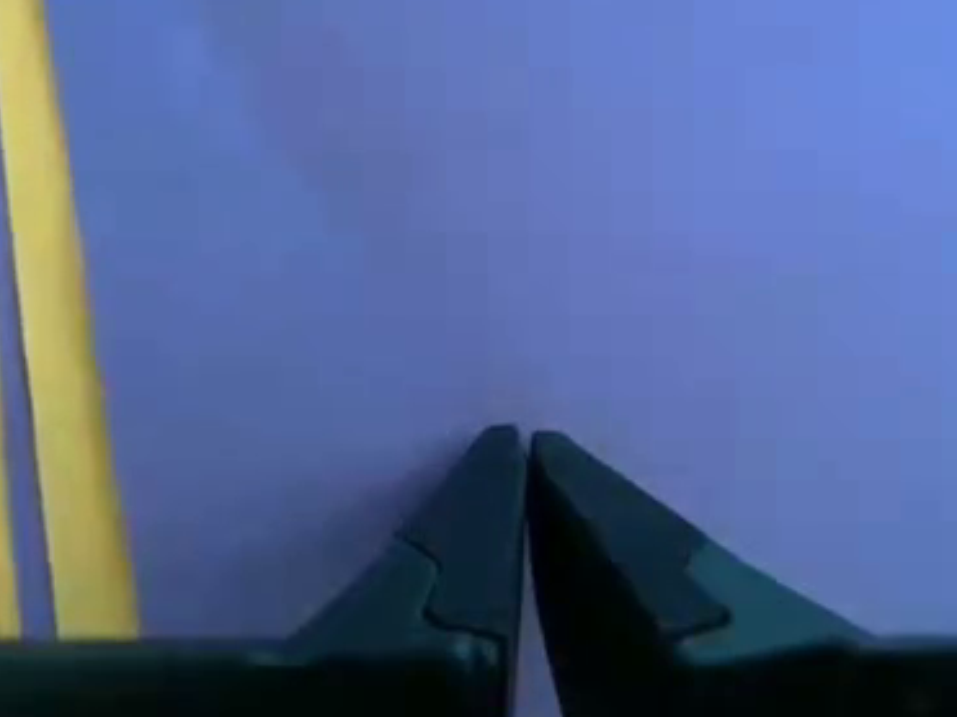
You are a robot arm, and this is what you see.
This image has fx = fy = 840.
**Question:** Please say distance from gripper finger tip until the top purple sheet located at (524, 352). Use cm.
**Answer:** That's about 1.7 centimetres.

